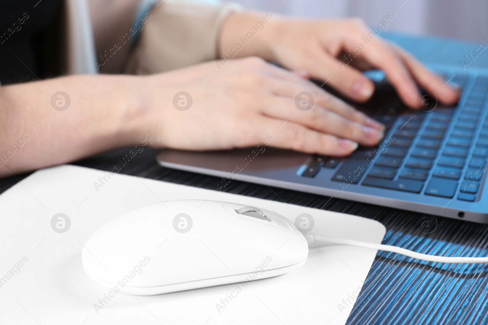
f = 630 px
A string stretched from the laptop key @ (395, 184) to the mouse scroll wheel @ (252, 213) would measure 9 cm.
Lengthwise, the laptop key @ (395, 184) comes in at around 3 cm.
